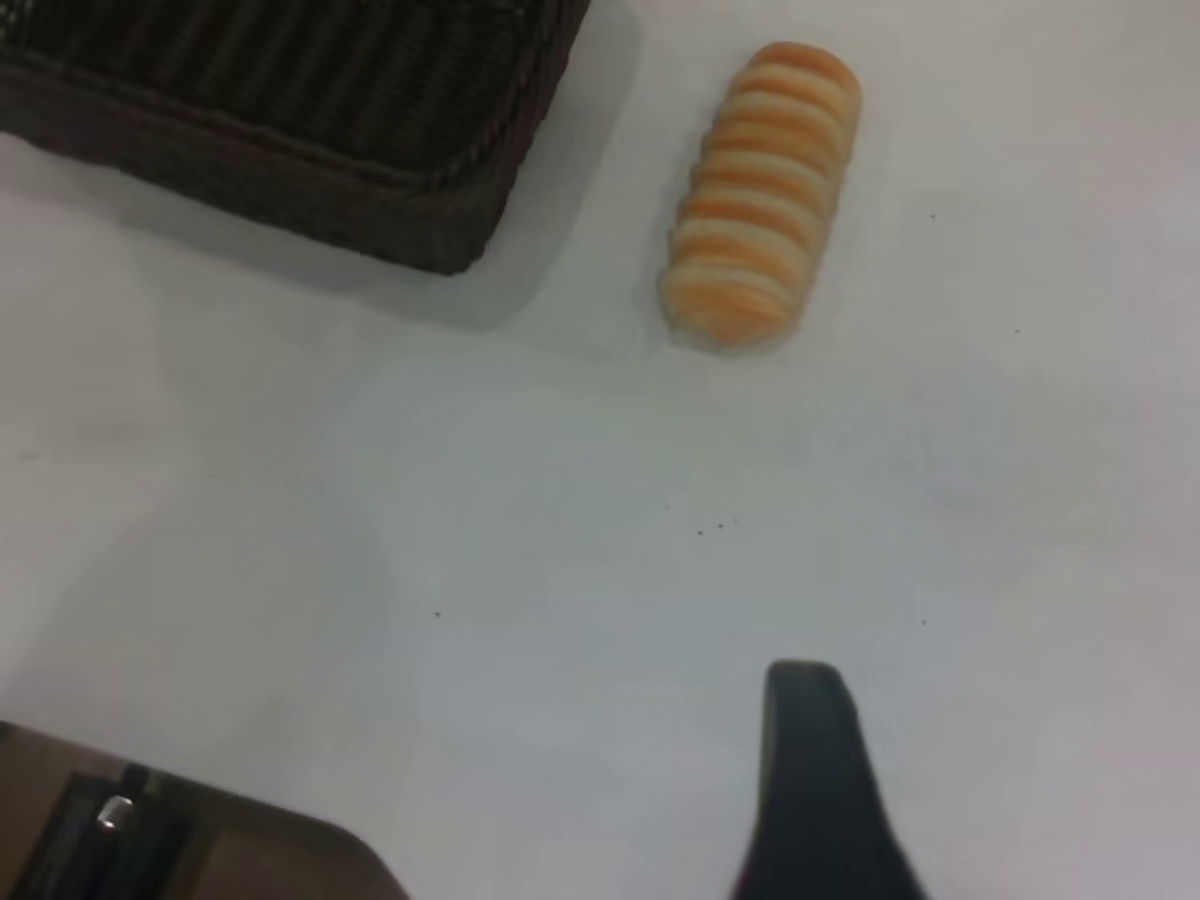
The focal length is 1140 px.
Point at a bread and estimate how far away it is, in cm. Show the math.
Position in the image: (760, 197)
Endpoints: (716, 346), (807, 45)
Span in pixels = sqrt((807 - 716)^2 + (346 - 45)^2) = 314 px
Physical span ≈ 13.5 cm
Distance = focal length * physical span / span in pixels = 1140 * 13.5 / 314 = 49.0 cm
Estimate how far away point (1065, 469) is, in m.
0.472
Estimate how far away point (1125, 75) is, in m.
0.542
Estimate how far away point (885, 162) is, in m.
0.530
